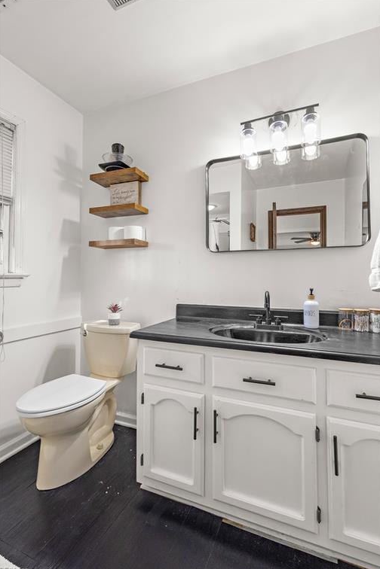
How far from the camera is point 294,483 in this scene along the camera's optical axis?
114cm

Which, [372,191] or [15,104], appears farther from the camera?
[15,104]

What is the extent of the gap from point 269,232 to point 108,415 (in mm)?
1624

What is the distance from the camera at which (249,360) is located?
1.22 meters

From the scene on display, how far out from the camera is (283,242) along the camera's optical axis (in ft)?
5.60

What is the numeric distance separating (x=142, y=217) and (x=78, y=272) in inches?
29.3

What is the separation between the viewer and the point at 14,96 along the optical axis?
1853 millimetres

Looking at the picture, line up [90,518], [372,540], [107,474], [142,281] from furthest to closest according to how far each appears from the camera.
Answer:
1. [142,281]
2. [107,474]
3. [90,518]
4. [372,540]

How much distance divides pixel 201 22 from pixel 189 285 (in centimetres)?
151

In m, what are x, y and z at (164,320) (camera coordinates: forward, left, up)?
(2.05, 0.18, -0.26)

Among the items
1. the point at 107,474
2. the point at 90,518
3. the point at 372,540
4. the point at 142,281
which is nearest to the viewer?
the point at 372,540

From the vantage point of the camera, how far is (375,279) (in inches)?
49.7

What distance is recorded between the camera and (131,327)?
1.91m

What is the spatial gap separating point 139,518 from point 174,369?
2.34ft

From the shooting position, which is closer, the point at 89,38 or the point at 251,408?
the point at 251,408

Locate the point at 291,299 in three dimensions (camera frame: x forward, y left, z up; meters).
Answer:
(1.71, -0.62, -0.10)

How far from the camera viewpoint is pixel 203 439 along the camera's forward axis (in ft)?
4.29

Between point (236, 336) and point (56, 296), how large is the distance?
1426 mm

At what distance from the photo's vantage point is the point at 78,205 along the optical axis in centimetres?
236

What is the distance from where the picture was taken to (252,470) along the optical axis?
1.21 meters

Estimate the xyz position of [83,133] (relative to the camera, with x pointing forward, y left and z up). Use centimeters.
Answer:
(239, 91, 129)

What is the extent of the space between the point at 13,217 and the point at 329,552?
2.43m
